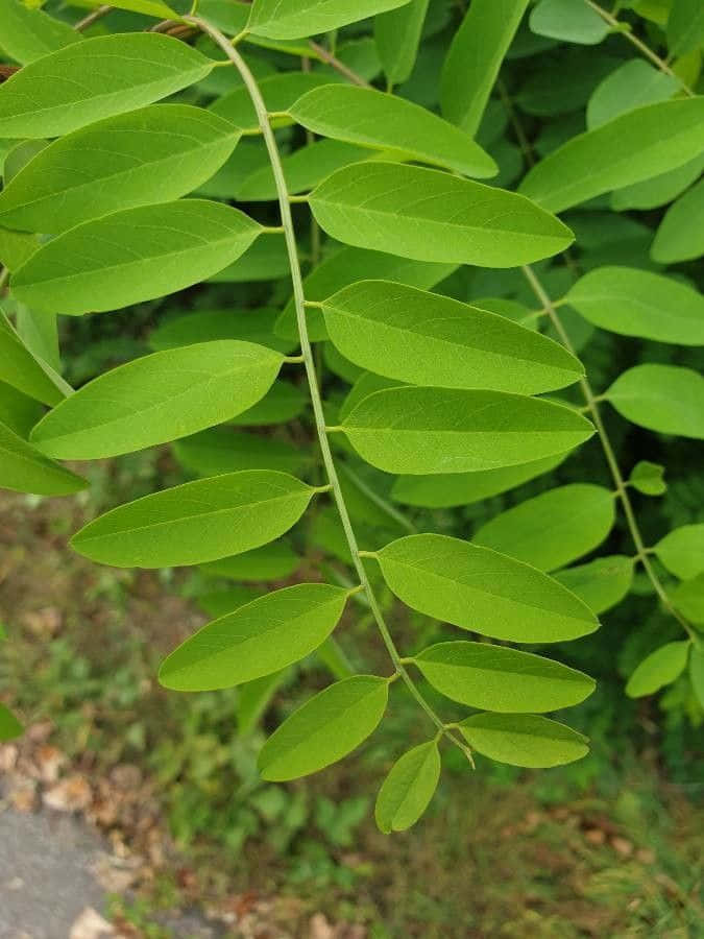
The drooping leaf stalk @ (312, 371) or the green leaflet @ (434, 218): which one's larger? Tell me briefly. The drooping leaf stalk is the larger one.
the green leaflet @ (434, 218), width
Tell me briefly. Roughly 0.014 m.
